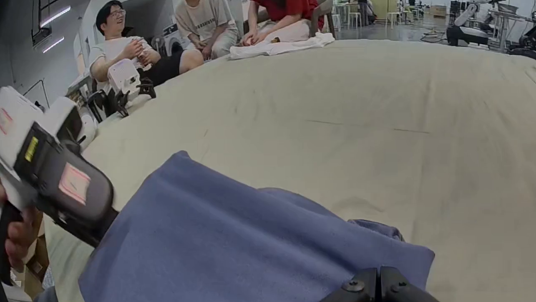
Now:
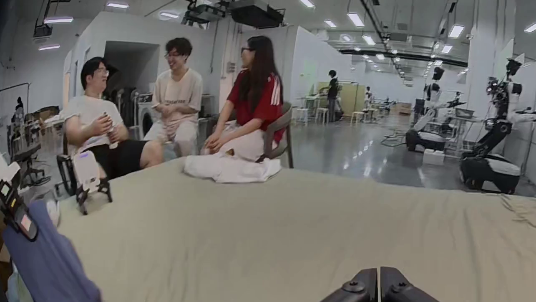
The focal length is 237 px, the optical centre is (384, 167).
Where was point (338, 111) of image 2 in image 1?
[370, 15]
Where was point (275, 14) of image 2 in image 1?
out of view
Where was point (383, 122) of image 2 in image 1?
[418, 23]
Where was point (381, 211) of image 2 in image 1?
[452, 58]
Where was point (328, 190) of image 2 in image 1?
[391, 47]
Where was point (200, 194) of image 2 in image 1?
[255, 64]
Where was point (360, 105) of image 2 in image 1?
[393, 7]
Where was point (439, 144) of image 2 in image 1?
[483, 39]
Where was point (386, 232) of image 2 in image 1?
[465, 68]
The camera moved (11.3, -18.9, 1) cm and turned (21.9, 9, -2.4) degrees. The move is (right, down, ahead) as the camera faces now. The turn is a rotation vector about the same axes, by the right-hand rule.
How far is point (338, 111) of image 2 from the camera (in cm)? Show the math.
In image 1: (370, 15)
Lens distortion: too large to triangulate
Estimated depth ≈ 693.4 cm
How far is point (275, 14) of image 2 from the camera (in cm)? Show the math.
In image 1: out of view, so can't triangulate
Estimated depth ≈ 557.0 cm
